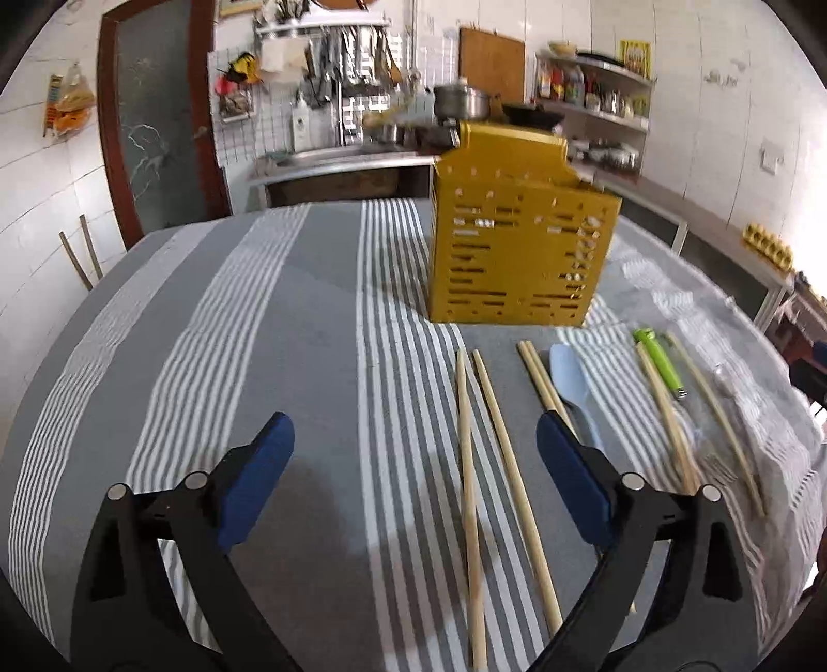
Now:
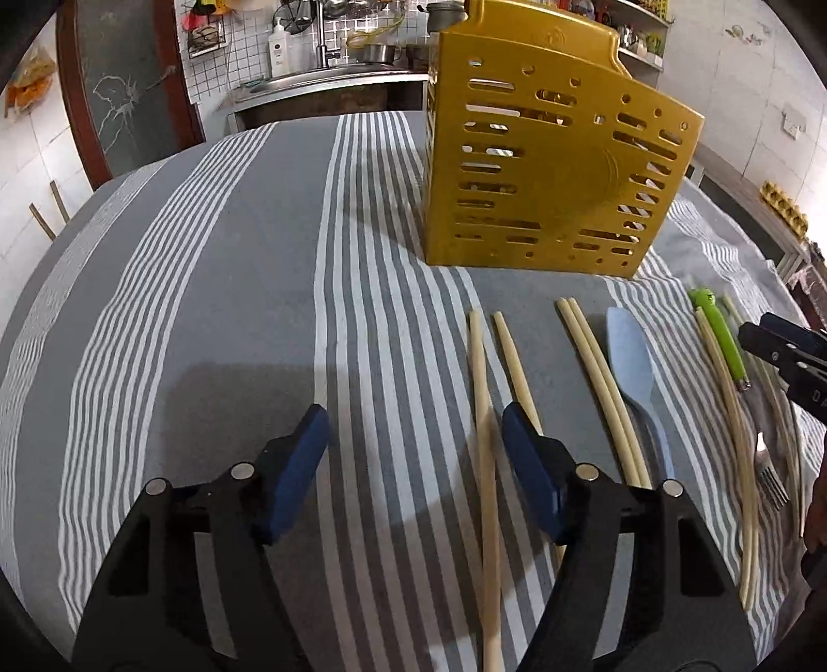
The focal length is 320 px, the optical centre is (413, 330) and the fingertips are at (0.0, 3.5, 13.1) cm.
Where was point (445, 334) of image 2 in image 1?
[441, 364]
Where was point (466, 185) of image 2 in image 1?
[455, 270]
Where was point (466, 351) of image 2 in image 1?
[454, 375]
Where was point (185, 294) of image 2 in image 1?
[259, 331]
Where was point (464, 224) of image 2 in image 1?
[454, 294]
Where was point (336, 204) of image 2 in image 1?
[367, 279]
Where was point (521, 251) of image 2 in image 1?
[493, 311]
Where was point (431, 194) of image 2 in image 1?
[433, 276]
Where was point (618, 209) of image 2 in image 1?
[559, 277]
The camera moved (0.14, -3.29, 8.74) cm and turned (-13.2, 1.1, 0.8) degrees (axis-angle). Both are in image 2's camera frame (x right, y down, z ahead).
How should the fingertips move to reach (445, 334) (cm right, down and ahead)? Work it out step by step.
In image 1: (441, 364)
Lens distortion: small
Corrected for the turn = (441, 364) rotated by (13.2, -1.1, -0.8) degrees = (435, 290)
Shift in y = 290 - 334 = -44 px
Pixels from centre = 290 - 330 = -40 px
Depth = (focal length × move down - pixels from centre × move ahead) / shift = (320 × (-3.29) - (-40) × 8.74) / (-44) = (-1052.8 - (-349.6)) / (-44) = -703.2 / (-44) = 16.0 cm
Right of the camera = (x - centre x) × depth / focal length = (445 - 413) × 16.0 / 320 = 1.6 cm
Down from the camera = (y - centre y) × depth / focal length = (334 - 330) × 16.0 / 320 = 0.2 cm
From the fingertips = (right, down, depth) - fingertips = (1.6, 0.2, 16.0) - (0.0, 3.5, 13.1) = (1.6, -3.3, 2.9) cm
Is that point where the fingertips would close? no
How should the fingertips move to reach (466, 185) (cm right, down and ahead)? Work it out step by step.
In image 1: (455, 270)
Lens distortion: too large to triangulate
Depth ≈ 14.3 cm
Right of the camera ≈ 2.6 cm
Down from the camera ≈ -7.0 cm
From the fingertips = (right, down, depth) - fingertips = (2.6, -7.0, 14.3) - (0.0, 3.5, 13.1) = (2.6, -10.5, 1.2) cm
Is that point where the fingertips would close? no
